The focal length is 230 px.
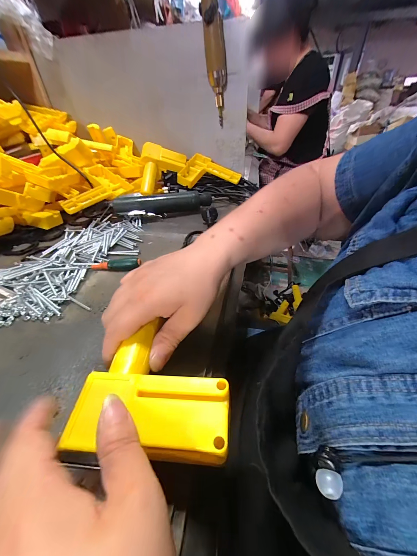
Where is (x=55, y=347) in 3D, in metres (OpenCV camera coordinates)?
(-0.170, 0.077, 0.252)

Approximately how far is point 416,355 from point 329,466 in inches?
2.94

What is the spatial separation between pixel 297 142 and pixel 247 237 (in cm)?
110.5

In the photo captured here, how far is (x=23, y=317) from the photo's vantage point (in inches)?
11.34

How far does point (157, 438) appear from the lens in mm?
137

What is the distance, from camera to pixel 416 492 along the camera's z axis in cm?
9.2

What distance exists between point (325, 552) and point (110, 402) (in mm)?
129

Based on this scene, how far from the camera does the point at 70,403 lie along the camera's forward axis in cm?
20.5

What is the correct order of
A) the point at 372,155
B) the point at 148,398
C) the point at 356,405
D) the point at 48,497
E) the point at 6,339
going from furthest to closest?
the point at 6,339 > the point at 372,155 > the point at 148,398 > the point at 356,405 > the point at 48,497

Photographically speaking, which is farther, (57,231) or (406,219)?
(57,231)

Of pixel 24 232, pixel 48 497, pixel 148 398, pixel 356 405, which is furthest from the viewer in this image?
pixel 24 232

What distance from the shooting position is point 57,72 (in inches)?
23.63

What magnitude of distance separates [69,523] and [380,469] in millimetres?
137

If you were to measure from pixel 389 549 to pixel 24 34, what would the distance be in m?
0.993

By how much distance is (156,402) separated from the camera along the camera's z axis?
0.154 m

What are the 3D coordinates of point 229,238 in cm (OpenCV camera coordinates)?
(2.0, -3.8, 21.8)

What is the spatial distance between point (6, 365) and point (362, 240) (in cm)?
37.1

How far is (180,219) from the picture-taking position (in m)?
0.492

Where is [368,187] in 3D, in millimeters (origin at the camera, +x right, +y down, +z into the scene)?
(168, -95, 238)

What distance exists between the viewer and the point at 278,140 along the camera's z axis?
3.440 ft

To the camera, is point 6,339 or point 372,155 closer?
point 372,155

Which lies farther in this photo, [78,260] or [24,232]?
[24,232]

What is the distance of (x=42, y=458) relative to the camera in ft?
0.366
